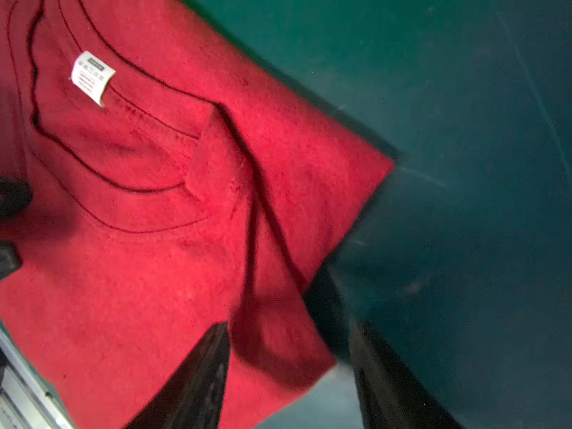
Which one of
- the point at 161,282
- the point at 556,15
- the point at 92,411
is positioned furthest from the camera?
the point at 92,411

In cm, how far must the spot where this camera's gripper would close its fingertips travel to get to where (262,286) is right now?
2.6

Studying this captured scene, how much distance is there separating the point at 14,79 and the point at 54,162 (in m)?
0.06

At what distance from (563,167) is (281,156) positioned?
0.10 m

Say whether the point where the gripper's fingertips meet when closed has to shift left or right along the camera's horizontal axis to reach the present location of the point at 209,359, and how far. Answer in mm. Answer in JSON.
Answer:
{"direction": "left", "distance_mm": 28}

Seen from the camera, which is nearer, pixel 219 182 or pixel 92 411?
pixel 219 182

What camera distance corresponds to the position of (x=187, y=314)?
0.389 feet

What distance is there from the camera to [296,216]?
10.1 cm

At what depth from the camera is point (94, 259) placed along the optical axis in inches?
5.41

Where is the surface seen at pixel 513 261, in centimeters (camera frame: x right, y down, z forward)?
(8.0, 1.5, 8.5)

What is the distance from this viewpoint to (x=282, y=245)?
0.10 meters

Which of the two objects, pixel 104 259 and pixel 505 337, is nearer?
pixel 505 337

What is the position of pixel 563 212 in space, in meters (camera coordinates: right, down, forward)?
(0.092, -0.001, 0.080)

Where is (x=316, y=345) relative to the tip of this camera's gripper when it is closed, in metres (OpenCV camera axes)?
(0.009, 0.003, 0.006)

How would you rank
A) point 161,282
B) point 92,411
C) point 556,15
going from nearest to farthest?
point 556,15 < point 161,282 < point 92,411

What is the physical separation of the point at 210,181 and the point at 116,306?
0.09m

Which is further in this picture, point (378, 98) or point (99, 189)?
point (99, 189)

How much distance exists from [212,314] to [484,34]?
0.15m

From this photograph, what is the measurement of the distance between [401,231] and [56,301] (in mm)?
202

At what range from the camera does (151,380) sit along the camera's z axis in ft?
0.43

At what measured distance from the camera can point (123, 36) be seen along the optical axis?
0.12 metres

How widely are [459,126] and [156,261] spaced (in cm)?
14.3

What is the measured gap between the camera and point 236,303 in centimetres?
10.8

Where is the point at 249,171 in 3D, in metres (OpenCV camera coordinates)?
(-0.016, -0.018, 0.103)

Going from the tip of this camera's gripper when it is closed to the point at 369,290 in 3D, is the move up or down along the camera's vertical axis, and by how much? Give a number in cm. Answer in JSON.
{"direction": "up", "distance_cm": 1.9}

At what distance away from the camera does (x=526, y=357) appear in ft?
0.28

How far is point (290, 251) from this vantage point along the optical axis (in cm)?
10.4
